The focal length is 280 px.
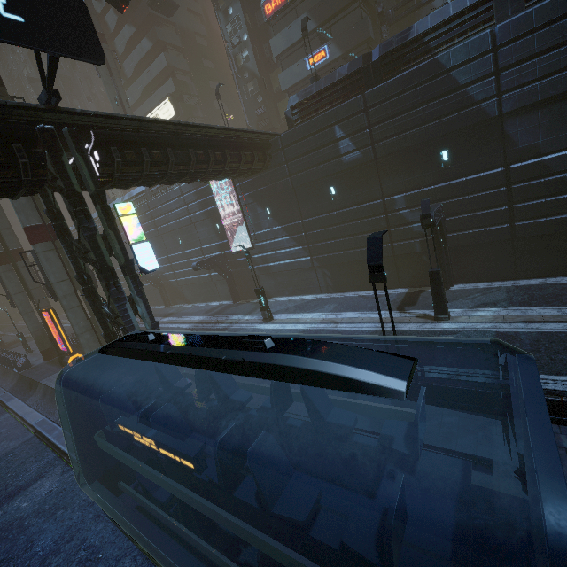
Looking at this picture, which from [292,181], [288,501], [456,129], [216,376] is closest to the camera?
[288,501]

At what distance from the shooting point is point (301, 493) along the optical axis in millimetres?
3248

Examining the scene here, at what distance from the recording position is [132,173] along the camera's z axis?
12.8m

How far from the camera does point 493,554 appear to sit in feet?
13.0

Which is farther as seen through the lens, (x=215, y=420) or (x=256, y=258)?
(x=256, y=258)

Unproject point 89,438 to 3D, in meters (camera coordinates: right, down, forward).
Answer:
(-4.38, 3.50, 6.41)

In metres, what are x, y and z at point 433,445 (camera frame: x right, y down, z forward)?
(3.93, 4.23, 7.41)

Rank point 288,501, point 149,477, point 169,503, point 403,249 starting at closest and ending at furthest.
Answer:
point 288,501
point 149,477
point 169,503
point 403,249

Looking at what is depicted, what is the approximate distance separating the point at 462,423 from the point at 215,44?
188 ft

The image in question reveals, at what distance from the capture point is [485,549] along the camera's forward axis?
404 centimetres

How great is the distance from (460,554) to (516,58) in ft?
58.8

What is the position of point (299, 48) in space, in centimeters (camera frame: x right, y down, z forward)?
(151, -2173, 2619)

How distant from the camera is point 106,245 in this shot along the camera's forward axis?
12.6 metres

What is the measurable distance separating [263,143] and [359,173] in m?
6.85

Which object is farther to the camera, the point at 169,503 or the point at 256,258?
the point at 256,258

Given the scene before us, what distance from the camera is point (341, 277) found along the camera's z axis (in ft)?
69.1

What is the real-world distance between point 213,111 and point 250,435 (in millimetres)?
48611

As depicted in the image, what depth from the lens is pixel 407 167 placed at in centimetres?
1628

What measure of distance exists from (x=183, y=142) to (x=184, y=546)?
1535 cm

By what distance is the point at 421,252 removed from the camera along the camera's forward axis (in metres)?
17.3

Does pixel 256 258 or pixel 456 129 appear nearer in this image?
pixel 456 129

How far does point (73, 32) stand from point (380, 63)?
1423cm

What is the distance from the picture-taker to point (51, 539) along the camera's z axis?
30.0ft
